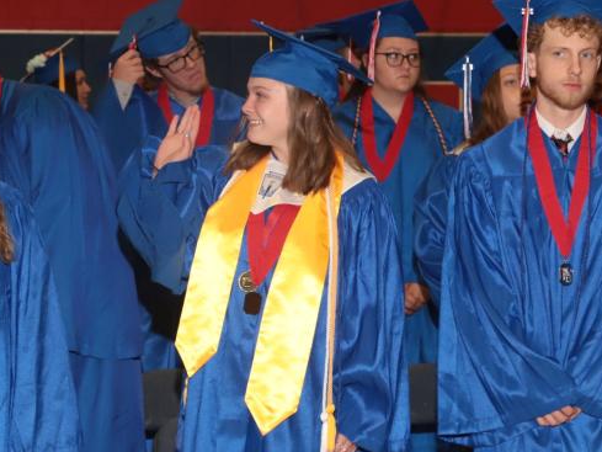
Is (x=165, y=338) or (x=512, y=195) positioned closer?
(x=512, y=195)

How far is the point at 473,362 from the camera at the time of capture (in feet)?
15.4

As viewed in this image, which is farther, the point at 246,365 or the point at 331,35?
the point at 331,35

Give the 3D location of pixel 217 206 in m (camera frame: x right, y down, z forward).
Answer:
(-0.23, -0.05, 4.80)

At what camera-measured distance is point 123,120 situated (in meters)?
7.64

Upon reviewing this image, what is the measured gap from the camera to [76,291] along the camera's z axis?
5.69 metres

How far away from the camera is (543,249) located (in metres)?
4.69

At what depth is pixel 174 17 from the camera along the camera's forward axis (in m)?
6.87

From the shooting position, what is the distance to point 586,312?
184 inches

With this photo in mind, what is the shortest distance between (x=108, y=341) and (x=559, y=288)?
1.65 meters

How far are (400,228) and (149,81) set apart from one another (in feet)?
4.35

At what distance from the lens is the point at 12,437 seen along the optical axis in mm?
4588

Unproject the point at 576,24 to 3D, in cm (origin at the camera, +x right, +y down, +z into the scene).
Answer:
(75, -55, 475)

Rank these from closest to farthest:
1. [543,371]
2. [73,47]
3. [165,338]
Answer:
[543,371] → [165,338] → [73,47]

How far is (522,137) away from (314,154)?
57cm

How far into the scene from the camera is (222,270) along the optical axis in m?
4.72

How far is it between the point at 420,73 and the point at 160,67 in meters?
1.20

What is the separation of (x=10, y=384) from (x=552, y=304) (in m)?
1.43

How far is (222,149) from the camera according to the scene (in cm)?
515

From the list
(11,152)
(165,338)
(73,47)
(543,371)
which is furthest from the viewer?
(73,47)

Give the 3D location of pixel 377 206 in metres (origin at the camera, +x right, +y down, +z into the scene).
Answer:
(0.21, -0.05, 4.75)

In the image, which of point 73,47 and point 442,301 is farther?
point 73,47

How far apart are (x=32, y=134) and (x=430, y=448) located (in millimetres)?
2332
